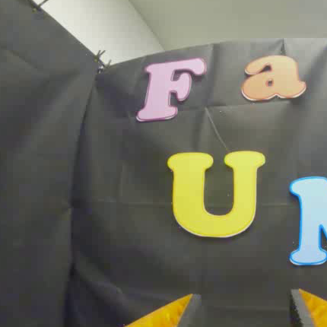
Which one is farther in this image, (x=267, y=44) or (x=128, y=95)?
(x=128, y=95)

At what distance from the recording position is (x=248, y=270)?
22.47 inches

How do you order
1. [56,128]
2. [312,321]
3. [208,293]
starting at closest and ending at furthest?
[312,321], [208,293], [56,128]

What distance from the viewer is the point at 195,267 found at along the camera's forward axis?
647mm

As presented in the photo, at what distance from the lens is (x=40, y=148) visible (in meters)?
0.916

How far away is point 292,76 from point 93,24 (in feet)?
5.673

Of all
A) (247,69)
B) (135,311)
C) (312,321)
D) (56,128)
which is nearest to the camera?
(312,321)

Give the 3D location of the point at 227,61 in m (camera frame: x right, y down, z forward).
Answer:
(0.226, -0.474, 0.874)

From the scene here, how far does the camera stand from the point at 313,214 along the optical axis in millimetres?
525

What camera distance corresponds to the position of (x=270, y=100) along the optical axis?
2.333 feet

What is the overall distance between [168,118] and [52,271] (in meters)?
0.832

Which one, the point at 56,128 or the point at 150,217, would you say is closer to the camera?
the point at 150,217

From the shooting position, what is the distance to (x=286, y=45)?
780 mm

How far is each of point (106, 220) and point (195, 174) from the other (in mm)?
395

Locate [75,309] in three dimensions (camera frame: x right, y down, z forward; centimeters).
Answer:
(-45.1, 68.9, 83.8)

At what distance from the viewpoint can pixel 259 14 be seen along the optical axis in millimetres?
1846

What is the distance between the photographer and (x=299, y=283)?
0.490 metres

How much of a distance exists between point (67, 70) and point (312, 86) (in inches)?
44.42

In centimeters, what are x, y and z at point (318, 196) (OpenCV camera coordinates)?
(40.2, 9.7, 53.3)

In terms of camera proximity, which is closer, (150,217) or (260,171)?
(260,171)

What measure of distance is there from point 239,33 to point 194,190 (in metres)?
2.276

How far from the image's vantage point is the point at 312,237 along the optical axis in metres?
0.506

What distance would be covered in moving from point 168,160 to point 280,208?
0.401 m
